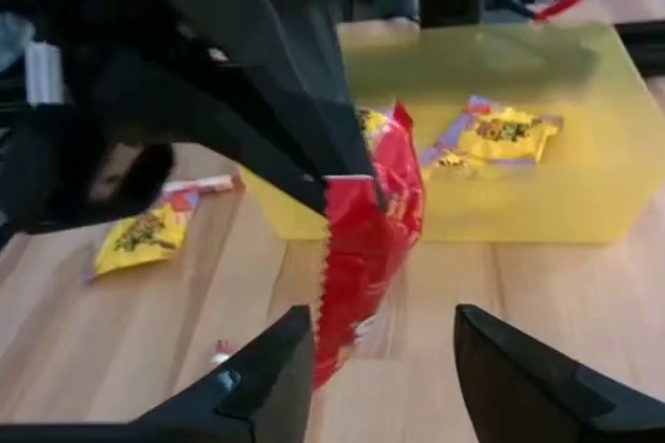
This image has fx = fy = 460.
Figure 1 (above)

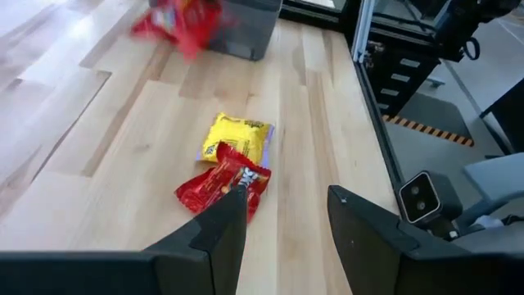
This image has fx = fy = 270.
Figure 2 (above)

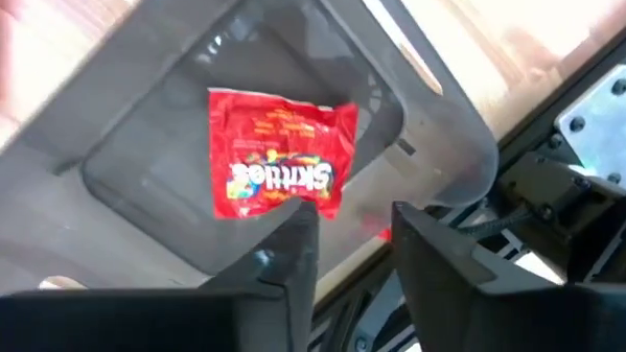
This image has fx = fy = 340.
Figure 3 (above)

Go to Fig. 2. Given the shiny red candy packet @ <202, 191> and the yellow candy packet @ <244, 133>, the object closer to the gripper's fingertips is the shiny red candy packet.
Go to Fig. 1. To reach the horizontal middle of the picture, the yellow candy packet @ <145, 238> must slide right.
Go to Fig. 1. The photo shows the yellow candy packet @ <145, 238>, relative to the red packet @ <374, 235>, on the left.
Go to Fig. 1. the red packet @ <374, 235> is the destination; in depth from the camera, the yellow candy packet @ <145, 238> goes closer
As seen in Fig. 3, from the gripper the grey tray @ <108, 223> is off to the left.
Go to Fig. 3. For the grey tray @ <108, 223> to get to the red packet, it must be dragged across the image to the right.
